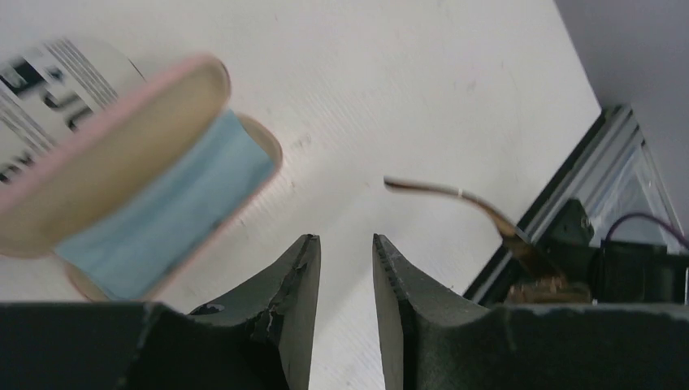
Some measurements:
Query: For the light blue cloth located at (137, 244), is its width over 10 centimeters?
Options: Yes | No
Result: No
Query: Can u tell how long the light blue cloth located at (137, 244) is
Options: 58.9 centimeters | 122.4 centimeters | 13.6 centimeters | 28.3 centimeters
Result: 13.6 centimeters
